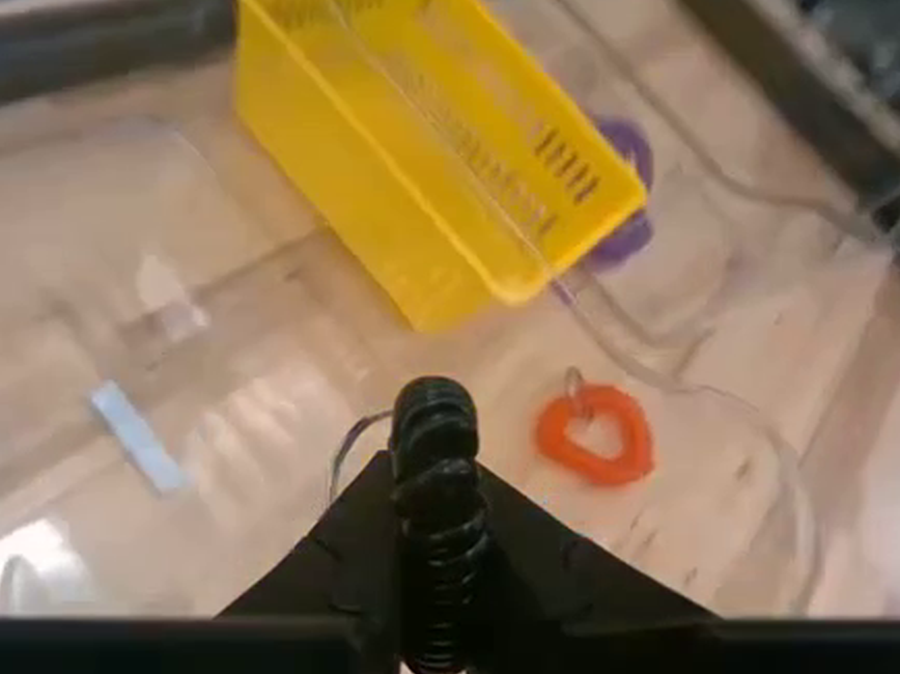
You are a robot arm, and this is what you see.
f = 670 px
Which way, right or left, is the wrong direction to pan the camera to centre the red-orange keychain? Return JSON.
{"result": "left"}
To close the gap between the black coil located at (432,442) and the red-orange keychain by moving only the red-orange keychain, which way should the arm slide it in the image, right or left? Return JSON.
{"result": "left"}
Would a depth camera at this viewpoint give the red-orange keychain a lesser depth reading than the black coil? Return JSON.
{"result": "no"}
In the OpenGL convention, where the camera looks down the negative z axis, which object has the more negative z value, the red-orange keychain or the black coil? Return JSON.
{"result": "the red-orange keychain"}
